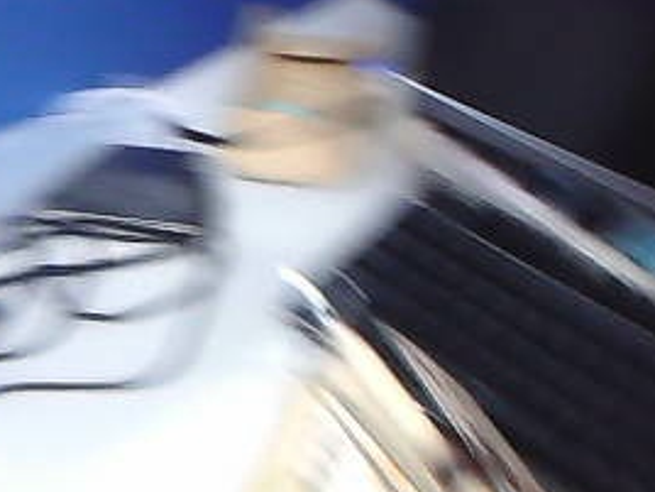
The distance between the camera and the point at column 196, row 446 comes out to 0.61m.
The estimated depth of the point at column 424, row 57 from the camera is 0.58m.
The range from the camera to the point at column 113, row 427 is 0.62m.
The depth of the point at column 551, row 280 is 0.65m.
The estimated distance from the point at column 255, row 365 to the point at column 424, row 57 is 0.20m.
